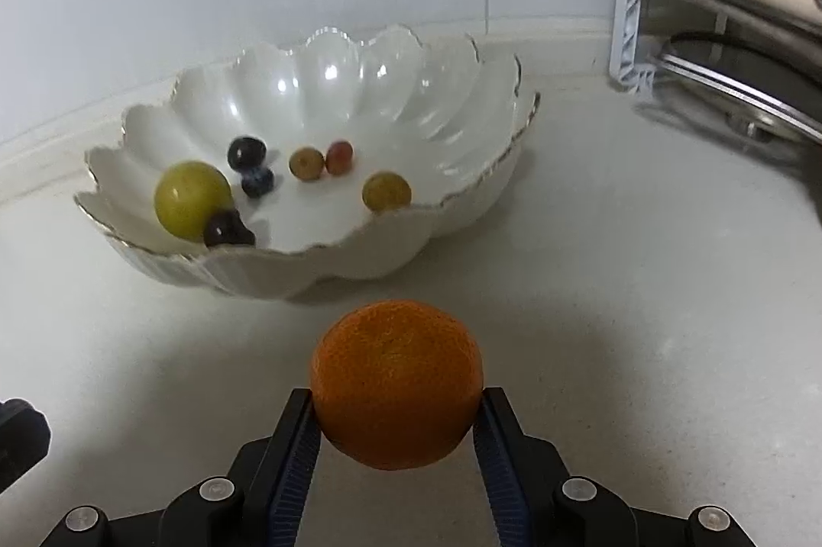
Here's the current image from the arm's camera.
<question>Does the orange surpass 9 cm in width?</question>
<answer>no</answer>
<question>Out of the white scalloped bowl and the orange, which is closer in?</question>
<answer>the orange</answer>
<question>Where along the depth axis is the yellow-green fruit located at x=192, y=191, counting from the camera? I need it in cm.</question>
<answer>approximately 24.4 cm</answer>
